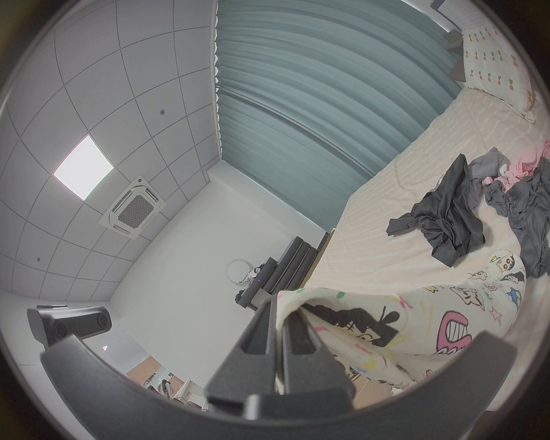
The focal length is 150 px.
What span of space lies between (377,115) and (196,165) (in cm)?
296.3

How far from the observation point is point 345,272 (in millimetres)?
819

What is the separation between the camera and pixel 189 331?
2.165 m

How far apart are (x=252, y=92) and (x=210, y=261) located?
2891mm

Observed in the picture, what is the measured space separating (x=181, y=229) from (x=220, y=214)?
0.910 m

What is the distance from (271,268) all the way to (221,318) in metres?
1.385

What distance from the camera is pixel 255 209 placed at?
119.26 inches

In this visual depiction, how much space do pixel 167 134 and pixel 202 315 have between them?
3.088m

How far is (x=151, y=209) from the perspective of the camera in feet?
7.021

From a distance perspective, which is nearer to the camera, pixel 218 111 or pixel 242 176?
pixel 218 111

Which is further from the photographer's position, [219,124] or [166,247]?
[166,247]

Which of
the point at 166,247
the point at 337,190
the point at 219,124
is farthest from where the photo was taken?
the point at 166,247

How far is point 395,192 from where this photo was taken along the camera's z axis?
777 millimetres

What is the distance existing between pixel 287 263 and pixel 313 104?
243.3 centimetres

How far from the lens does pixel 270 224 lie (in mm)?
3170

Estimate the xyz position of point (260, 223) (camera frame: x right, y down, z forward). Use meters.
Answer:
(-0.297, 0.078, 3.192)

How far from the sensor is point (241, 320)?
2.434 metres

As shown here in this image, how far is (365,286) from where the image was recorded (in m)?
0.578

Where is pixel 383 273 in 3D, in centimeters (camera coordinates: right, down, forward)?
(46.7, 22.9, 52.8)

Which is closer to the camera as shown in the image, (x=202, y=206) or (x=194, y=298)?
(x=194, y=298)

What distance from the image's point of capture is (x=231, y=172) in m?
3.104

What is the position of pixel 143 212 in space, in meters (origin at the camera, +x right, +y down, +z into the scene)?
(-2.209, -0.128, 1.992)

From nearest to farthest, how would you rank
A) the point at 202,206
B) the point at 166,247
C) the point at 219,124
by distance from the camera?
1. the point at 219,124
2. the point at 166,247
3. the point at 202,206
